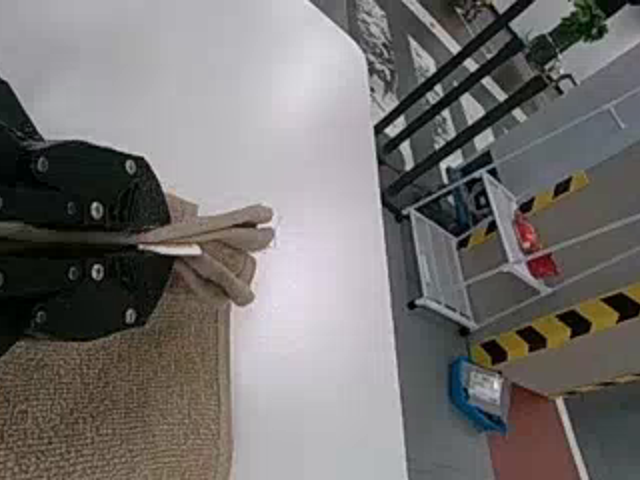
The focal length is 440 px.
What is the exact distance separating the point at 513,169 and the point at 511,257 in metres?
0.78

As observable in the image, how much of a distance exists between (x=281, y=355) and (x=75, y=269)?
0.19m

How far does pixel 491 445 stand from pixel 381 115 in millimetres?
1919

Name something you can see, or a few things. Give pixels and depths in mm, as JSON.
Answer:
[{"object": "towel", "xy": [99, 399], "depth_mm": 212}]

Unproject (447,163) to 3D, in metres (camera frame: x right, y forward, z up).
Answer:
(0.880, 3.013, 0.535)

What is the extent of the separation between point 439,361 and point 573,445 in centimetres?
121.1

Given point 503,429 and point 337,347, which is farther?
point 503,429

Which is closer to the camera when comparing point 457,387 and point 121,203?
point 121,203

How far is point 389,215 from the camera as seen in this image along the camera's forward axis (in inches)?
86.87

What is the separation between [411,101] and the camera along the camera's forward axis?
207.2cm

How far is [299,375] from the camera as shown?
1.046ft

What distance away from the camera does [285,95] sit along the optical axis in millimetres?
498

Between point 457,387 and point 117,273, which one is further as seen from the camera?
point 457,387

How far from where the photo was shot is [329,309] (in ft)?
1.22

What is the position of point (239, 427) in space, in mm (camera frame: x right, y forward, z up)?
(-50, 269, -116)

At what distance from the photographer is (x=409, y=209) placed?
2.21 meters

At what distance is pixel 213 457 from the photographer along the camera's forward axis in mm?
237

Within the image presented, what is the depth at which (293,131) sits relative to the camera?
18.57 inches
